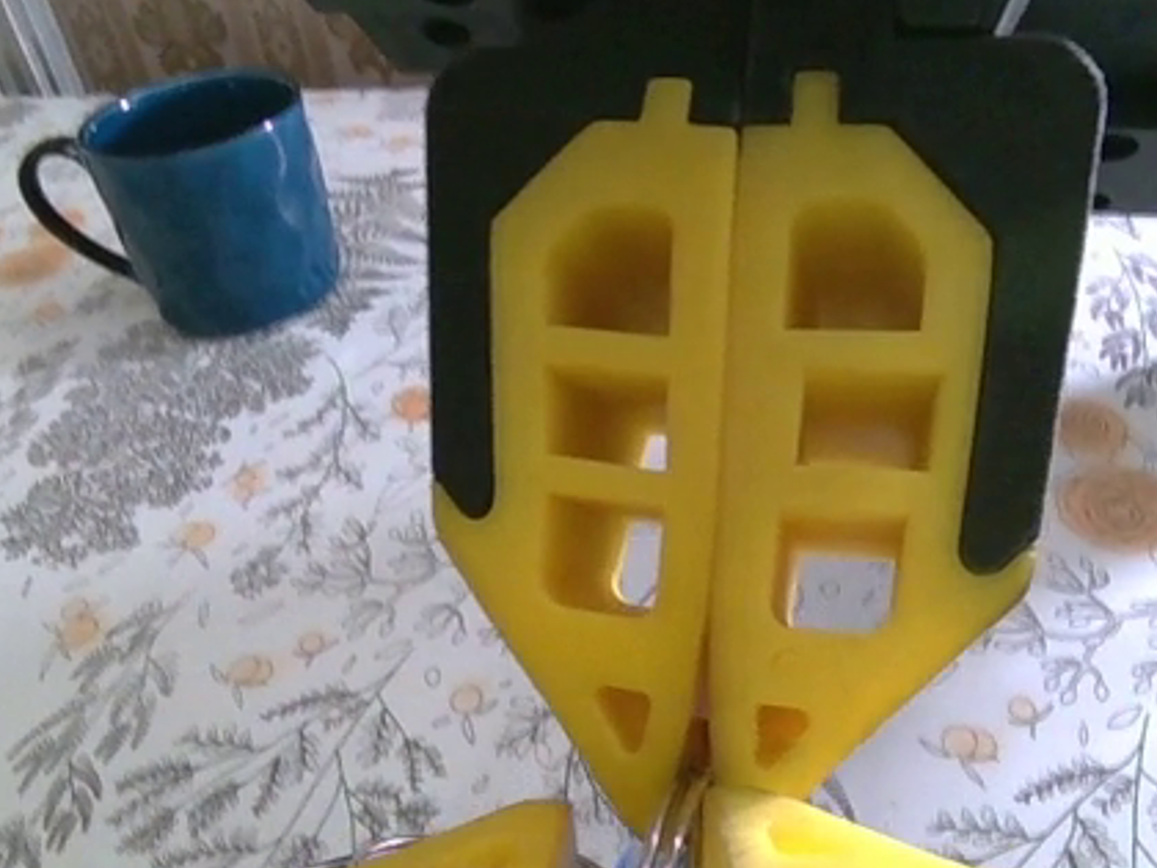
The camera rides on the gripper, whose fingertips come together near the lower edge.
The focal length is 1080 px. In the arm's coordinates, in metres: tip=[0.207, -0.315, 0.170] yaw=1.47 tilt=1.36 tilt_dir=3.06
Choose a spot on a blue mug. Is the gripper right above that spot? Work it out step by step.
Blue mug: pixel (205, 169)
Going straight down, the gripper lands at: (641, 846)
Error right in the picture ≈ -0.165 m
Error up in the picture ≈ 0.328 m
Picture right, in the arm's axes = (cos(yaw), sin(yaw)) = (cos(1.47), sin(1.47)) = (0.101, 0.995)
Picture up, in the arm's axes = (-sin(yaw), cos(yaw)) = (-0.995, 0.101)
Move = error right * picture right + error up * picture up = -0.165 * (0.101, 0.995) + 0.328 * (-0.995, 0.101) = (-0.343, -0.131) m
Goal = tip + move = (0.207, -0.315) + (-0.343, -0.131) = (-0.136, -0.446) m
Length of the move = sqrt((-0.343)^2 + (-0.131)^2) = 0.367 m
Lined up (within 0.02 m)? 0.367 >= 0.02, so no
